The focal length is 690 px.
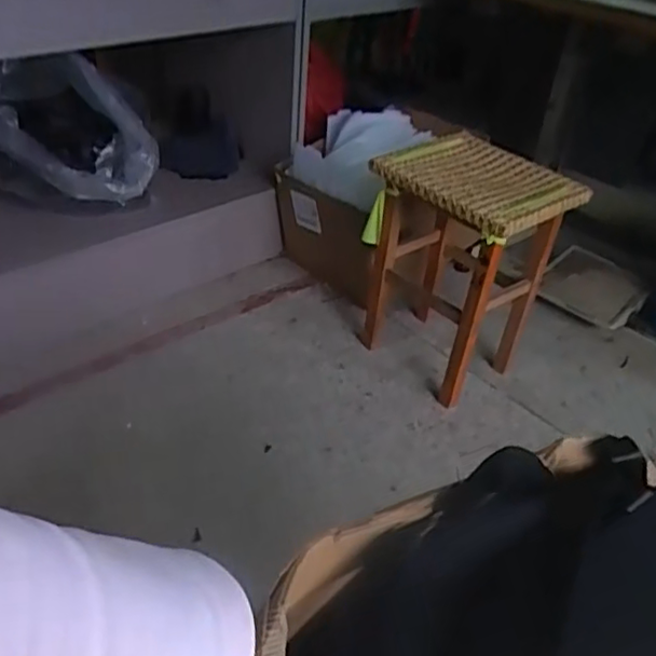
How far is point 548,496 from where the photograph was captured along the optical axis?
560 millimetres

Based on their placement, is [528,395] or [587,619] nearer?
[587,619]

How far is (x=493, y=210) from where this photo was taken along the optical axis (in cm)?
125.6

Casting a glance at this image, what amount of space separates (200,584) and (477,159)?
135.5 centimetres

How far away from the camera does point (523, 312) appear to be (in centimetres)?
150.9

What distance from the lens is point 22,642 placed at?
16.1 centimetres

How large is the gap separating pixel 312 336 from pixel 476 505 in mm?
1178

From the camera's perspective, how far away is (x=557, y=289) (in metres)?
1.899

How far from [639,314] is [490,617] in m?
1.487

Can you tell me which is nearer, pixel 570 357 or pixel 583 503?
pixel 583 503

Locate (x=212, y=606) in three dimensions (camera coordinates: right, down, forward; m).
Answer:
(-0.039, 0.094, 0.233)

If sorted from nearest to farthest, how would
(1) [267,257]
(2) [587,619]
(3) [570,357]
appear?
(2) [587,619] < (3) [570,357] < (1) [267,257]

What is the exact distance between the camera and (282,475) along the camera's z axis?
1.361 m

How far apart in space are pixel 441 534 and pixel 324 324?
124.5cm

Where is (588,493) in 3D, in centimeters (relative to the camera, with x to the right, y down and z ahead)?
(21.0, 13.4, 55.5)

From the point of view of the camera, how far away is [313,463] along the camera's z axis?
55.04 inches

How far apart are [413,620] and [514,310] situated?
1.076 meters

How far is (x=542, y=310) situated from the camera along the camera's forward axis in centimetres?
187.7

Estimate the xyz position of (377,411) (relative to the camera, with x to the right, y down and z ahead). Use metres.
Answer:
(0.108, 0.184, 1.519)

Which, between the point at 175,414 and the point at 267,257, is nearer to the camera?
the point at 175,414

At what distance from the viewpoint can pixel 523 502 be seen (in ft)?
1.833

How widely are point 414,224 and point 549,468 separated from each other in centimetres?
104.5

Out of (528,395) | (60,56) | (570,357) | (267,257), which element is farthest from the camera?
(267,257)
